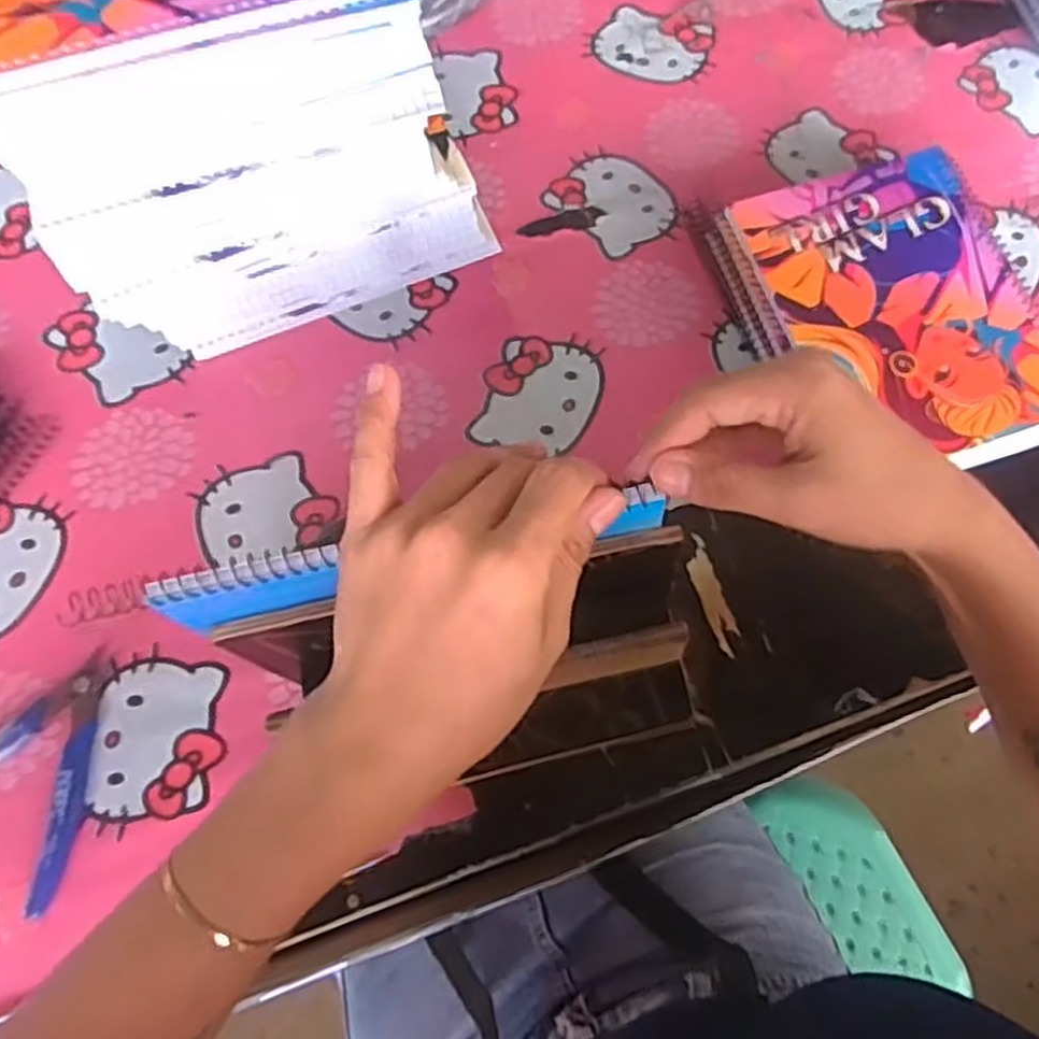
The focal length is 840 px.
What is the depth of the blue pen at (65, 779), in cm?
41.5
